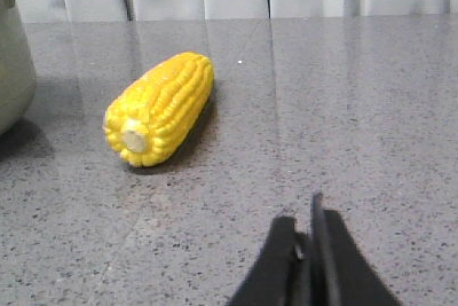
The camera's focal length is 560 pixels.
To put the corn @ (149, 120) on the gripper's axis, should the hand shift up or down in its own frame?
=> Down
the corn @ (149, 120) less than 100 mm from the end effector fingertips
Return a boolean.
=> False
